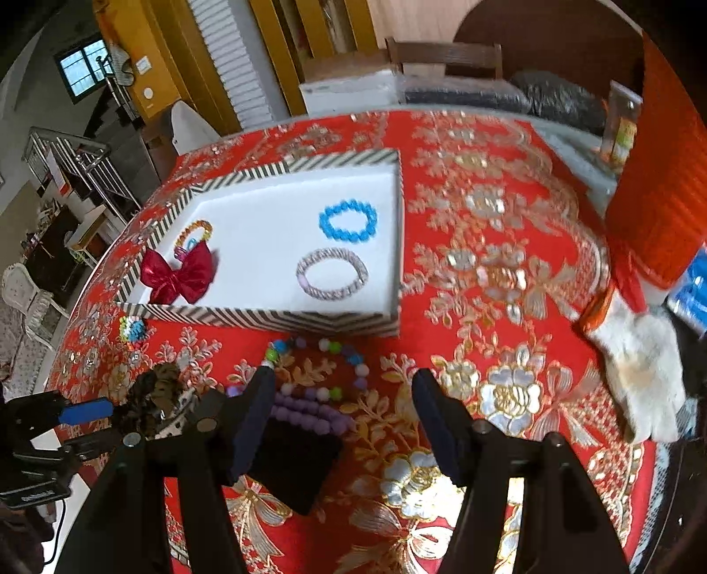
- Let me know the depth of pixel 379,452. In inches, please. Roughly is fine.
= 6
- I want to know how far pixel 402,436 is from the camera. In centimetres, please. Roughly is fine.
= 15
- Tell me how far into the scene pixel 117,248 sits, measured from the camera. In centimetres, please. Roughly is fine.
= 41
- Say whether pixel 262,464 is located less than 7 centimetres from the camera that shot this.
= no
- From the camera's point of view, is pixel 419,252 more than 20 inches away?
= no
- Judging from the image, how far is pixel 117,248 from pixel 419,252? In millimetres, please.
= 571
